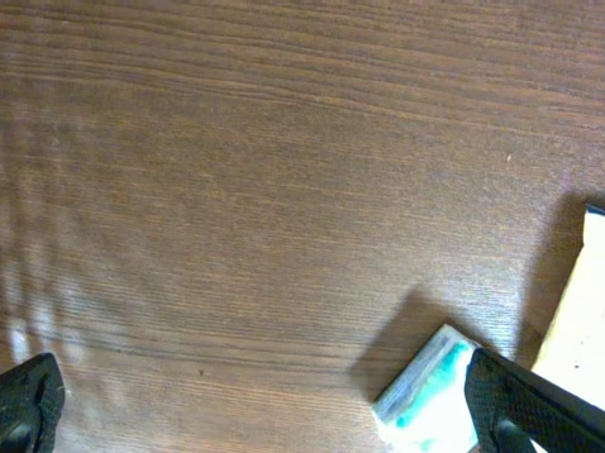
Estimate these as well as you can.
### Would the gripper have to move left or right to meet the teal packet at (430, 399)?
Right.

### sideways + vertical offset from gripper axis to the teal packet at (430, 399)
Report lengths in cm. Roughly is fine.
Right 10 cm, then down 13 cm.

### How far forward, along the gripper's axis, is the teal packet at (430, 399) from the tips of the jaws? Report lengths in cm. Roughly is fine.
10 cm.

